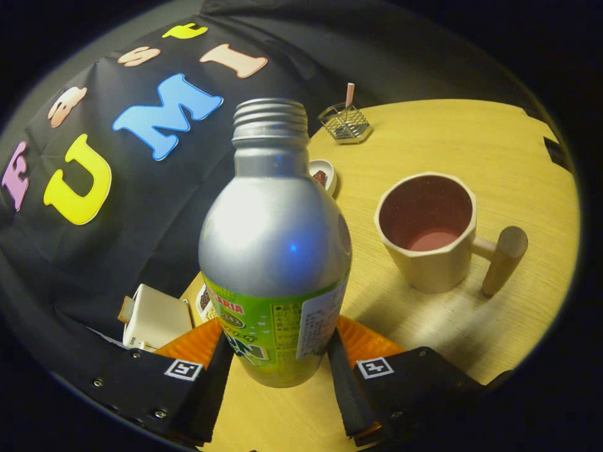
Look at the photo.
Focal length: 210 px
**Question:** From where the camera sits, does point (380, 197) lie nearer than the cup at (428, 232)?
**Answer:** no

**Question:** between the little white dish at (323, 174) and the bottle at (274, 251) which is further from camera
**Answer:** The more distant is the little white dish.

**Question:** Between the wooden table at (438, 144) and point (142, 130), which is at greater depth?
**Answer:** Farther: point (142, 130)

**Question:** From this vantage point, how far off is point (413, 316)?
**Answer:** Approximately 184 mm.

